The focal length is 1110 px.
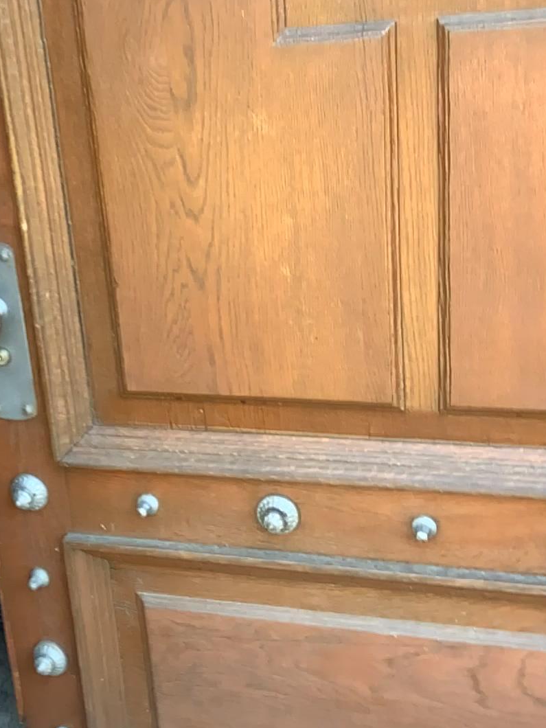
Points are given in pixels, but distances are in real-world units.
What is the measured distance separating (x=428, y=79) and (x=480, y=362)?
0.36 m

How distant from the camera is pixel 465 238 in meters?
1.36

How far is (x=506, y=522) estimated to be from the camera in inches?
57.5

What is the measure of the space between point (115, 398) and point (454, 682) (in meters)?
0.62

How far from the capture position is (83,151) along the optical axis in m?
1.46

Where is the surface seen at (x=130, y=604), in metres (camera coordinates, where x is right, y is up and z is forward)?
(-0.22, -0.38, 1.72)

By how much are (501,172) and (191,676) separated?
909mm

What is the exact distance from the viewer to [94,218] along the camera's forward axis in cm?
149

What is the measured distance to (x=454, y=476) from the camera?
1467 millimetres

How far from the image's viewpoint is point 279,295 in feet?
4.73

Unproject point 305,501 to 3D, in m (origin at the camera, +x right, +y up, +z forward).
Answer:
(0.04, -0.19, 1.53)

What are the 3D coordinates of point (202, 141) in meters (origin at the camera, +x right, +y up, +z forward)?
(-0.09, 0.28, 1.40)

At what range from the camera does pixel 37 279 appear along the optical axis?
5.00ft

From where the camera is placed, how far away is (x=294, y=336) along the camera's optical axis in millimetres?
1457

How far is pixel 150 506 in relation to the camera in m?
1.62
